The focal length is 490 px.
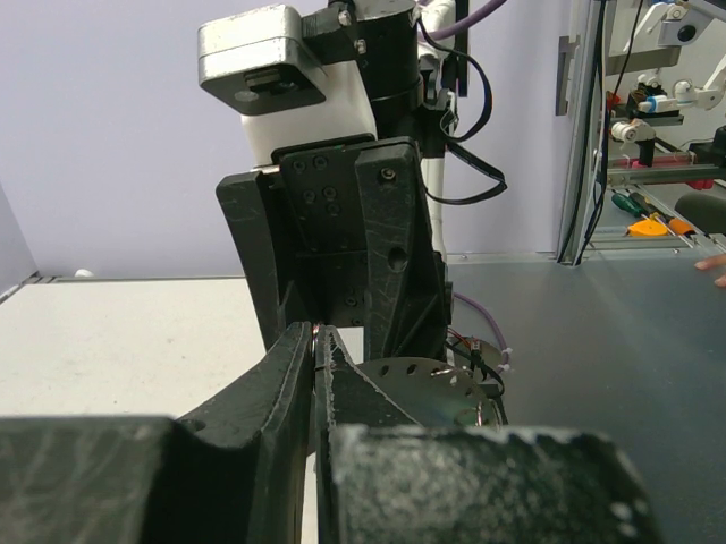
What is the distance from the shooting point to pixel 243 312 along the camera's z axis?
770mm

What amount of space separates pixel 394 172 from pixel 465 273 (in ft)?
2.166

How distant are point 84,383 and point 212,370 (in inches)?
6.97

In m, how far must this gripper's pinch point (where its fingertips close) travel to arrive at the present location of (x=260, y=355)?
0.545

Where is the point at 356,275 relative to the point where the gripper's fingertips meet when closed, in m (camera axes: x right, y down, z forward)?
(0.011, -0.017, 0.084)

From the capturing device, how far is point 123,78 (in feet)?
2.590

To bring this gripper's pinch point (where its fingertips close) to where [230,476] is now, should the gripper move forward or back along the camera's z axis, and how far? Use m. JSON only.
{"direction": "back", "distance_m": 0.104}

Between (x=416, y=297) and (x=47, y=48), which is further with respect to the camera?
(x=47, y=48)

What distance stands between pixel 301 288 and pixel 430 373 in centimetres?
7.7

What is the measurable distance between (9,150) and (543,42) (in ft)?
3.061

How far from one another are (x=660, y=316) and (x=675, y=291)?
0.078 meters

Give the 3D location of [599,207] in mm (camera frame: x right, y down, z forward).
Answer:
(371, -101, 796)

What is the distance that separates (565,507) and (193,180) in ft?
2.986

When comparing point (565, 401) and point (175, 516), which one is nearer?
point (175, 516)

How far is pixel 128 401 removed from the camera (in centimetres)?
60.0

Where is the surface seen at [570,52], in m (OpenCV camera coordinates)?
(0.301, -0.321, 0.737)

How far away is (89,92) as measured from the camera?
803 millimetres

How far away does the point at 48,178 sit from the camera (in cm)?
88.3

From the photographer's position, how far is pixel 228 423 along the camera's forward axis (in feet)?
0.240

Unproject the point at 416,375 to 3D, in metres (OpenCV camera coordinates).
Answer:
(0.019, 0.038, 0.181)

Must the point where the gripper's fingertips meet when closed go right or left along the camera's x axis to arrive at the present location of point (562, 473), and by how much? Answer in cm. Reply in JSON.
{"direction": "right", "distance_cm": 2.7}

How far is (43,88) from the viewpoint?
805 mm

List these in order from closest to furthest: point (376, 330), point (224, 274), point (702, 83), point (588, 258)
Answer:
point (376, 330) < point (588, 258) < point (224, 274) < point (702, 83)

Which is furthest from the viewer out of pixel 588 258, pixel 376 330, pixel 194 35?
pixel 588 258

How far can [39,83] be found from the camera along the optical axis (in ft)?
2.630

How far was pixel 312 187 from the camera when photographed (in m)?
0.214
